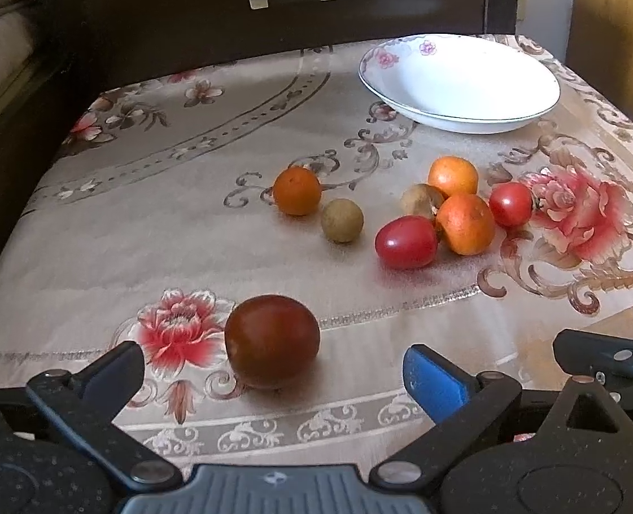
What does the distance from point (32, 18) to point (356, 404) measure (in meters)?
0.509

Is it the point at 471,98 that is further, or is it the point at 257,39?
the point at 257,39

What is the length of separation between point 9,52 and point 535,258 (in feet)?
1.634

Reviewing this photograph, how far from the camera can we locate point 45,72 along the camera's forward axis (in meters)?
0.377

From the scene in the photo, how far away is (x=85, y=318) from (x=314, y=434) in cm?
14.7

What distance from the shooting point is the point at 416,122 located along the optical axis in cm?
33.7

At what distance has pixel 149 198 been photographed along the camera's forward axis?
0.956ft

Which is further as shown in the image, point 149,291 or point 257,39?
point 257,39

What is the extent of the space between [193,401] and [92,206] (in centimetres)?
18.9

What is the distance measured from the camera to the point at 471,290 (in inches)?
8.67

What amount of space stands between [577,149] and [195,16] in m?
0.390

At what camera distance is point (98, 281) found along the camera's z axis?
0.779 feet

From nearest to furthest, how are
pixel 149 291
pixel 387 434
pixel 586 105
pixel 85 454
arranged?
pixel 85 454, pixel 387 434, pixel 149 291, pixel 586 105

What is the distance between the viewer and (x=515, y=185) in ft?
0.781

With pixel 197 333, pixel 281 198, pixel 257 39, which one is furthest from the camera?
pixel 257 39

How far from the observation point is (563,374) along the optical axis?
0.179 metres

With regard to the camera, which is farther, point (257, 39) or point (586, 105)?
point (257, 39)

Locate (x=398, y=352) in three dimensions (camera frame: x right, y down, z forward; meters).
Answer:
(0.041, 0.047, 0.199)

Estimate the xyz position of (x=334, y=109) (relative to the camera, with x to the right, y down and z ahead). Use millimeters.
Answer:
(17, -132, 361)

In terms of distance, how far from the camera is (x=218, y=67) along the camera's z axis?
41.3 centimetres

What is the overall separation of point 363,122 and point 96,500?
1.118 ft

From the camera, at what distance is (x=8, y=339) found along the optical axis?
203 millimetres

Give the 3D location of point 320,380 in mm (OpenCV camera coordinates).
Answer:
(3, 58, 192)
